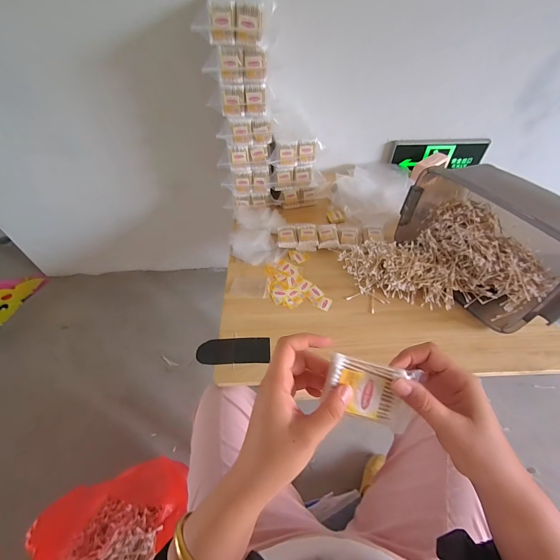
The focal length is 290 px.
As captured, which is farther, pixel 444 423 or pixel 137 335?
pixel 137 335

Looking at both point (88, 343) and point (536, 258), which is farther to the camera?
point (88, 343)

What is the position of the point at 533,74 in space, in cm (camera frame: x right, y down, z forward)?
(81.0, -65.8, 94.1)

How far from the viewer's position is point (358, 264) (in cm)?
78.4

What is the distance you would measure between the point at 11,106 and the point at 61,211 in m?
0.416

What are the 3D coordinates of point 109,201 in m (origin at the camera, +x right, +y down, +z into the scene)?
(-0.839, -0.384, 1.445)

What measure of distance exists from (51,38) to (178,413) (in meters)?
1.579

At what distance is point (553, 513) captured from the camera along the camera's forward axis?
0.792 ft

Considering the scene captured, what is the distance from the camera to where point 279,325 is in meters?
0.708

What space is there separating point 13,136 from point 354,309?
143.4cm

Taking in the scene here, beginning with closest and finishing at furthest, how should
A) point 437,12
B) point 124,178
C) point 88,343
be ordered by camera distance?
point 437,12 < point 88,343 < point 124,178

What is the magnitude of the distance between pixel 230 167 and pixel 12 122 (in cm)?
95.6

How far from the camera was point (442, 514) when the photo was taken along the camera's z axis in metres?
0.419

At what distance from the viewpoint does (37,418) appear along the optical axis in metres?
0.981

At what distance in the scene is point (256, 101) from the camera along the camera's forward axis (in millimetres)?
741

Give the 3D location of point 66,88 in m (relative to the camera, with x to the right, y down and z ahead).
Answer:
(-0.898, -0.805, 1.235)

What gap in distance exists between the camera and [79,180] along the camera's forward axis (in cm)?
135.0

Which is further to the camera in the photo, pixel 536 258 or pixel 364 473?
pixel 364 473

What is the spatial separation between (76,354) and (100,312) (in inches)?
8.68

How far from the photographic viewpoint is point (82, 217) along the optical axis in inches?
55.28

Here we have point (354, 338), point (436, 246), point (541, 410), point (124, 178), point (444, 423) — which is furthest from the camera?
point (124, 178)

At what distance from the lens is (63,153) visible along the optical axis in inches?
50.54

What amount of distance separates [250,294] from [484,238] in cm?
60.3
